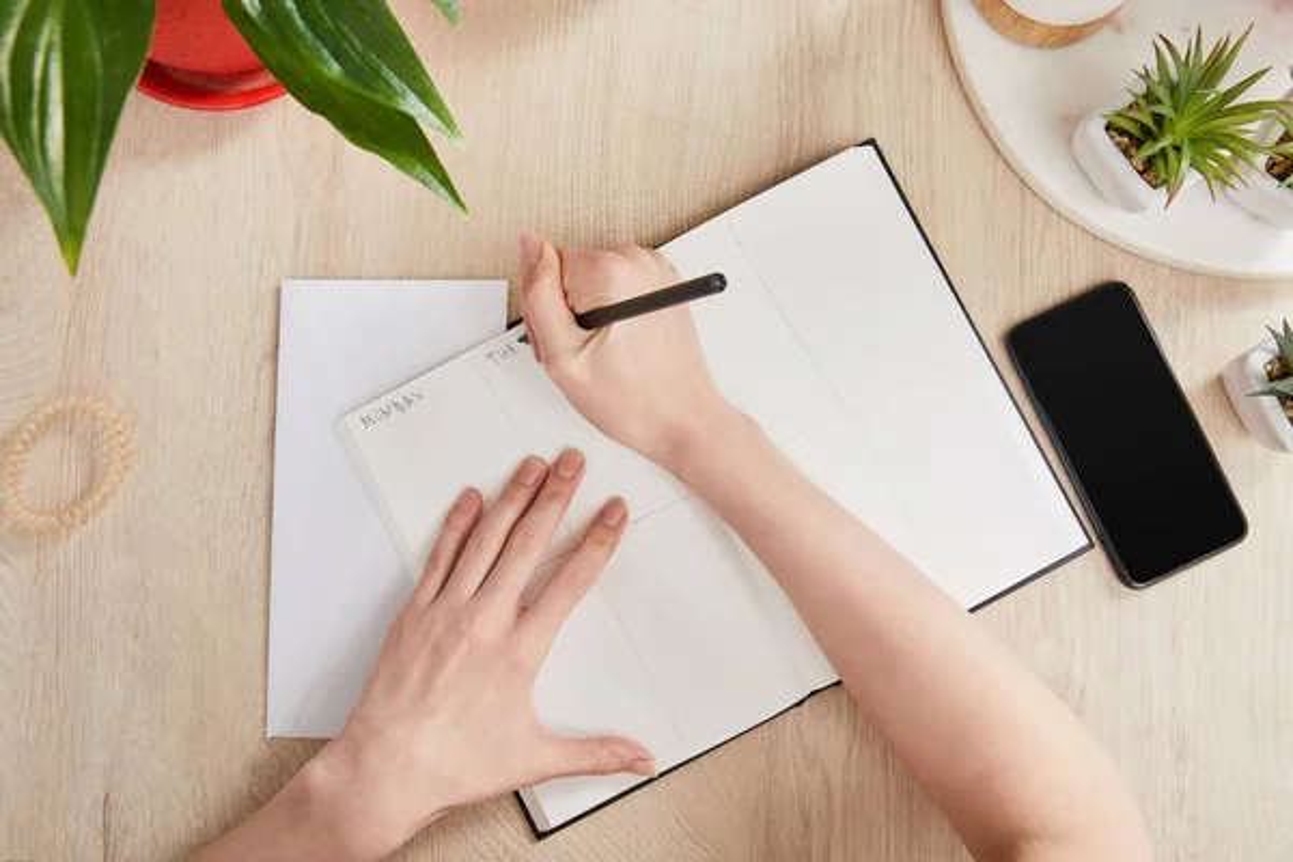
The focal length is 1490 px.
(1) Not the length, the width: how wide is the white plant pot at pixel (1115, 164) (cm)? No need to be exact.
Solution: 5 cm
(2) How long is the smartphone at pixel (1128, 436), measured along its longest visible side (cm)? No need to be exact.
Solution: 15 cm
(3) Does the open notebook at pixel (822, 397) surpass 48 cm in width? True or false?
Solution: false
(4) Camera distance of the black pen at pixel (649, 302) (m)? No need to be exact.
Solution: 0.67 m
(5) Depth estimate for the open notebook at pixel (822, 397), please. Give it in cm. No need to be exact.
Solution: 76 cm
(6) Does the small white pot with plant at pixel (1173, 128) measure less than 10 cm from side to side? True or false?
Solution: true
